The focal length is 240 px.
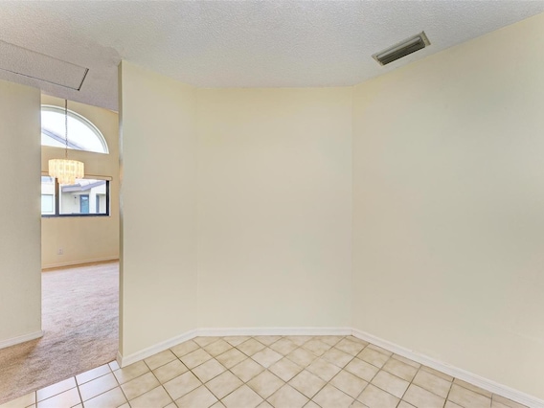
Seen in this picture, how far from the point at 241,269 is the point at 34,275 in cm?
207

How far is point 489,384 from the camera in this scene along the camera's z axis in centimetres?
170

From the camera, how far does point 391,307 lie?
7.24ft

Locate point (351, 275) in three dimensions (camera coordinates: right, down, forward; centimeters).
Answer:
(81, 73, 247)

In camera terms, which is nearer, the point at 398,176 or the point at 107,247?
the point at 398,176

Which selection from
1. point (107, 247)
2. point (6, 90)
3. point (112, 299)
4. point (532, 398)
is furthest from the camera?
point (107, 247)

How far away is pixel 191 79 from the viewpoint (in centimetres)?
232

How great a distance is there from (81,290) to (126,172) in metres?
2.92

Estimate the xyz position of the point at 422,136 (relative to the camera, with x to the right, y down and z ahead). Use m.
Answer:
(1.28, -0.57, 2.03)

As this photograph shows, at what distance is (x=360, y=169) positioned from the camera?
95.0 inches

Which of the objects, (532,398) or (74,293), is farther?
(74,293)

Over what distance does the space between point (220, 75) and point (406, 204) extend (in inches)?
81.2

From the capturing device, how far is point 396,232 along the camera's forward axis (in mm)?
2187

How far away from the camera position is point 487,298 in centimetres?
173

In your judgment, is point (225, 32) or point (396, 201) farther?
point (396, 201)

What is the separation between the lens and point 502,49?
5.45ft

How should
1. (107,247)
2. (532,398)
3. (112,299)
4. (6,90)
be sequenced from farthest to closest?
(107,247)
(112,299)
(6,90)
(532,398)

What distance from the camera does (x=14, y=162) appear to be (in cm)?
234

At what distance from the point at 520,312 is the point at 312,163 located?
1914 millimetres

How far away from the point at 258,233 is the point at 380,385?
1.58m

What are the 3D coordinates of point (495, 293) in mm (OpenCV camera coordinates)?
(1595, 637, 1701)

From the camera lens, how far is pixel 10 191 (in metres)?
2.32

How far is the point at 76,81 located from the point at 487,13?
3379mm
